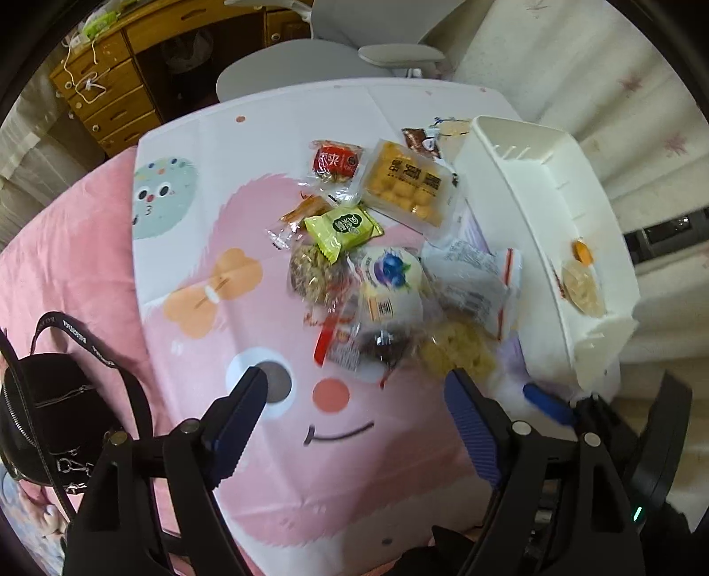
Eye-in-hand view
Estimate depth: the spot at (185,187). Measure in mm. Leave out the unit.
256

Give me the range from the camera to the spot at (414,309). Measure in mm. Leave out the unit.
213

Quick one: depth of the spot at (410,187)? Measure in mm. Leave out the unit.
246

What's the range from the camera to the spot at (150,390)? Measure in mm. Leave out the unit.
330

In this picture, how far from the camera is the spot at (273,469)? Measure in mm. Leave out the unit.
224

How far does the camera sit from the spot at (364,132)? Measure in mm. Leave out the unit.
302

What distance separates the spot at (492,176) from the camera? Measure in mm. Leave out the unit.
238

